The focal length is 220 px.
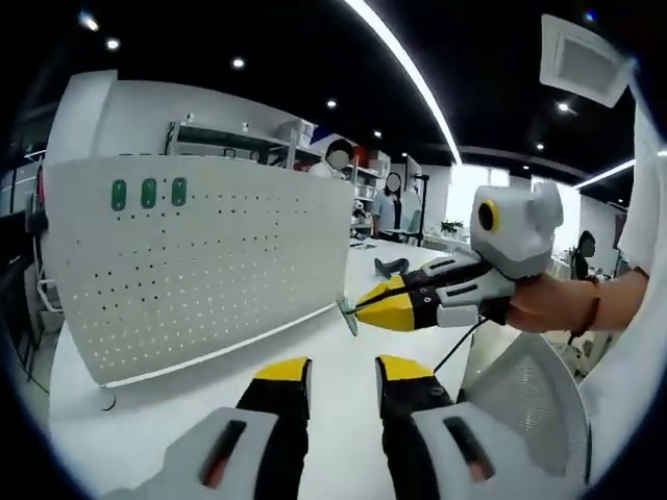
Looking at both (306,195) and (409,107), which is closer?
(306,195)

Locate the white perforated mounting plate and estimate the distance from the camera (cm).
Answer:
[198, 276], 32.2 cm

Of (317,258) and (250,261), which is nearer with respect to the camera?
(250,261)

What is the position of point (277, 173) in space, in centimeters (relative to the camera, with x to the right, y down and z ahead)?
(-12.4, -16.4, 41.0)

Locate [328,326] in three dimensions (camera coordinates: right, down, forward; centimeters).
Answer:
(-2.7, 18.5, 54.9)

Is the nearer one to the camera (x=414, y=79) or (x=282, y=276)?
(x=282, y=276)

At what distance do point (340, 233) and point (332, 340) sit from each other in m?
0.290

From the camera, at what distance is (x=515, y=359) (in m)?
0.235

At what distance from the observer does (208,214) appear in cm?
31.6

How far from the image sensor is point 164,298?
10.68 inches

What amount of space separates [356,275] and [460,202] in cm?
523.0

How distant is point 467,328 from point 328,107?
4.092 meters

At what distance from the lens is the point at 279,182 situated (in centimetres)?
42.1

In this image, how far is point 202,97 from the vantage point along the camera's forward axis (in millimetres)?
1861

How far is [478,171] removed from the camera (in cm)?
464.0

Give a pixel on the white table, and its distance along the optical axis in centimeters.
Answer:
[344, 375], 37.4 centimeters

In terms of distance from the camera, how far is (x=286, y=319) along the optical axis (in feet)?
1.701

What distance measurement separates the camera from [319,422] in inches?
10.23

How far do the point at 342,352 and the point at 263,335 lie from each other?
7.31 inches
